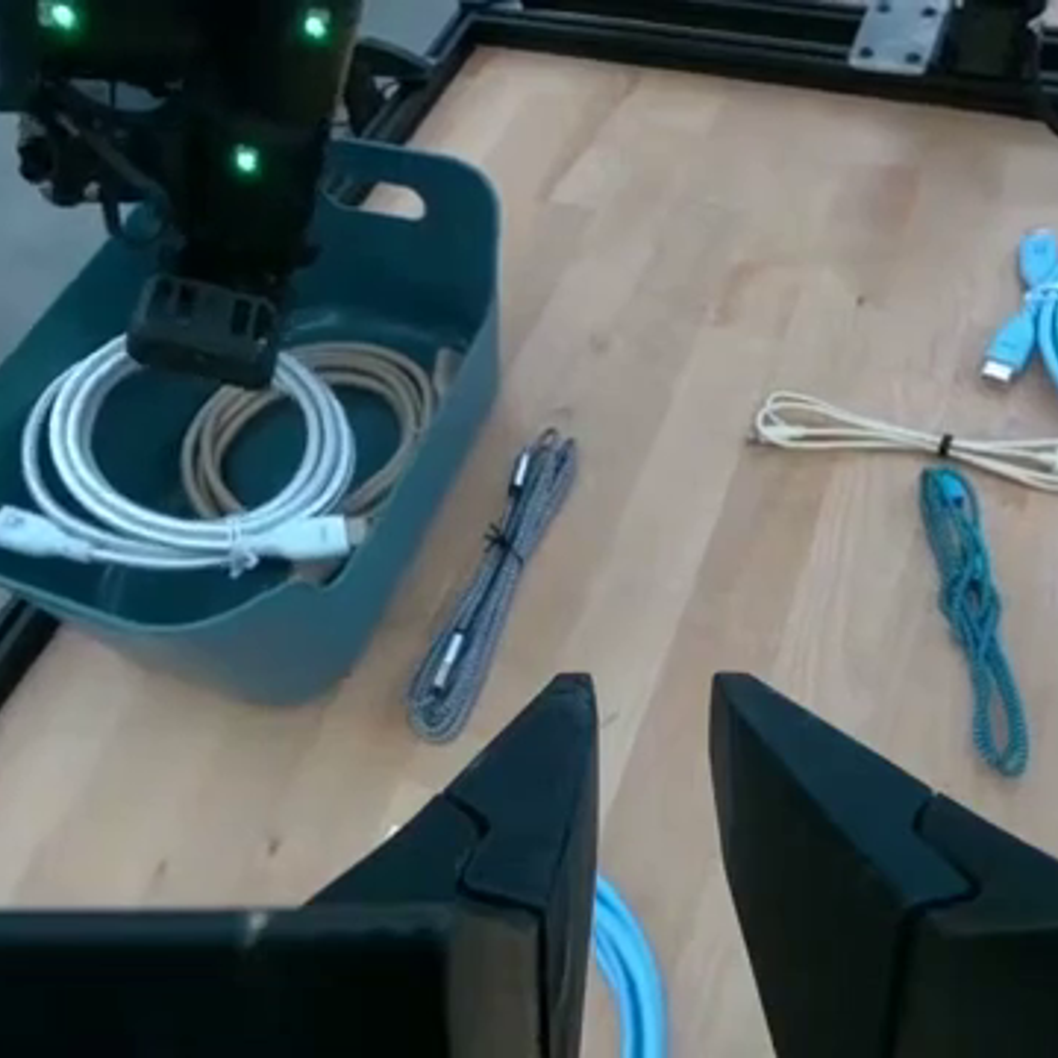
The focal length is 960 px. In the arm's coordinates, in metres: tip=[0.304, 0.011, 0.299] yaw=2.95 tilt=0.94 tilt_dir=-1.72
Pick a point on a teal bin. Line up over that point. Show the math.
Teal bin: at (260, 633)
Spot straight below the gripper: (639, 1026)
Error right in the image ≈ -0.140 m
Error up in the image ≈ 0.131 m
Image right, in the arm's axes = (cos(yaw), sin(yaw)) = (cos(2.95), sin(2.95)) = (-0.982, 0.190)
Image up, in the arm's axes = (-sin(yaw), cos(yaw)) = (-0.190, -0.982)
Move = error right · image right + error up · image up = -0.140 · (-0.982, 0.190) + 0.131 · (-0.190, -0.982) = (0.113, -0.155) m
Goal = tip + move = (0.304, 0.011) + (0.113, -0.155) = (0.417, -0.144) m
Distance to move = √(0.113² + (-0.155)²) = 0.192 m
Lined up already (within 0.02 m)? 0.192 ≥ 0.02, so no
